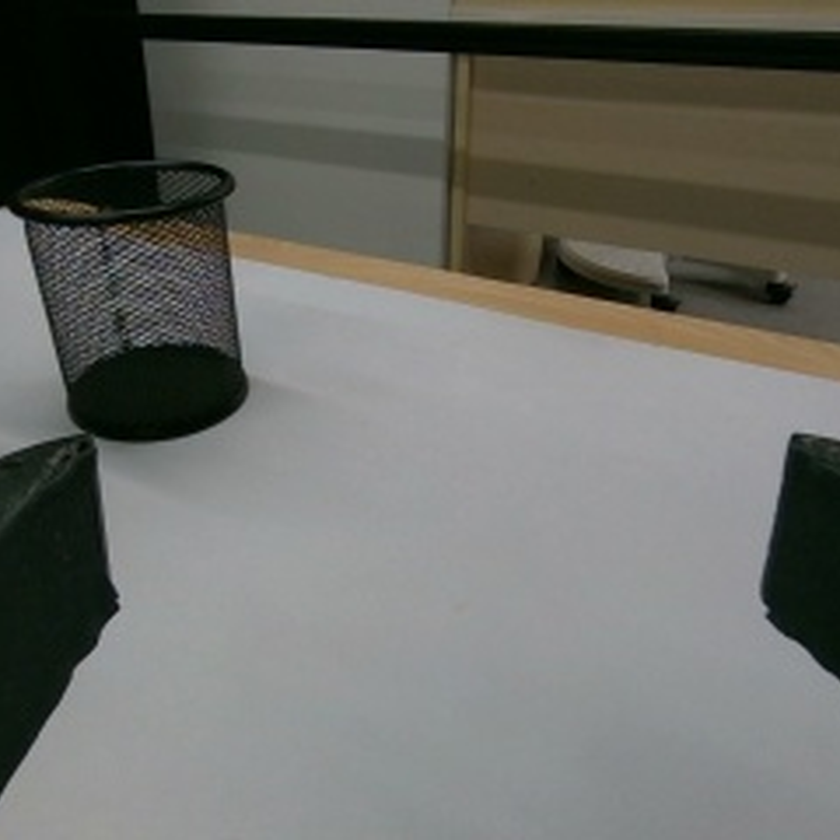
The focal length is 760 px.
The width of the cup at x=134, y=299 is 7.6 centimeters.
The longest visible dimension of the cup at x=134, y=299 is 12.6 centimeters.
Judging by eye, the cup at x=134, y=299 is 29.4 centimeters from the camera.
